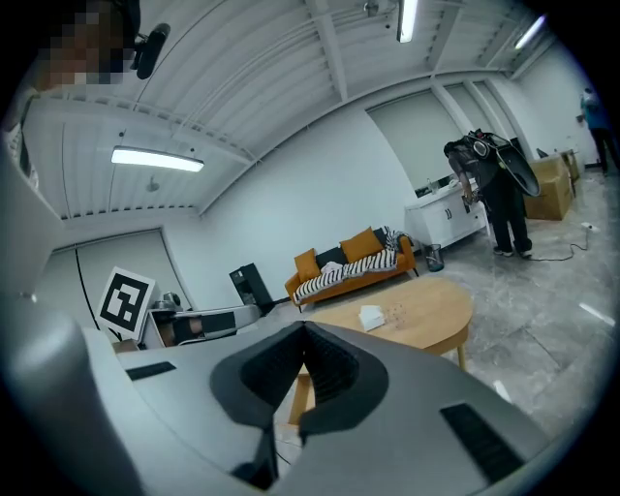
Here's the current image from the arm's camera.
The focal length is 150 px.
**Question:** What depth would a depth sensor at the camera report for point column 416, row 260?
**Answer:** 6.2ft

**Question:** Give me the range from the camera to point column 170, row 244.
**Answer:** 7.4ft

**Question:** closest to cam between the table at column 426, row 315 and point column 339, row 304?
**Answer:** the table at column 426, row 315

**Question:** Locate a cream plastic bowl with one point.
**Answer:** no cream plastic bowl in this image

